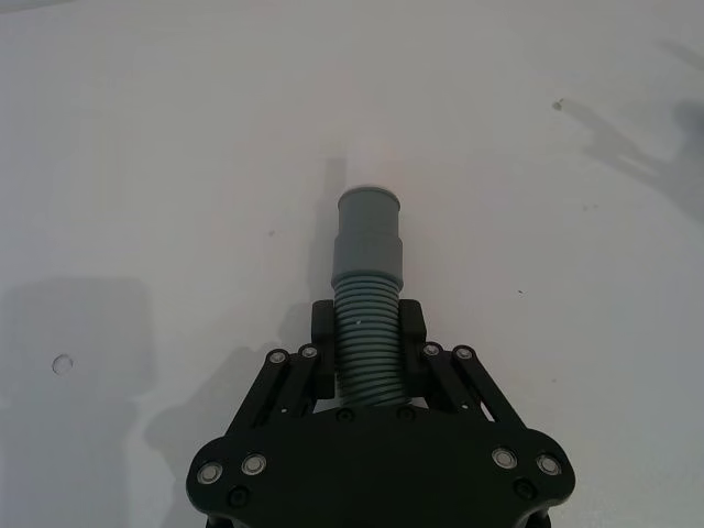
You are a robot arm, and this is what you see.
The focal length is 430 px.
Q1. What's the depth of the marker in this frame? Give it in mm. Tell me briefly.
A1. This photo doesn't show any marker.

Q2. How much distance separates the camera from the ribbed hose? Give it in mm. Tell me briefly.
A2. The ribbed hose lies at roughly 150 mm from the camera.

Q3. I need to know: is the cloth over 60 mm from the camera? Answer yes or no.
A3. I can't tell, because I don't see any cloth.

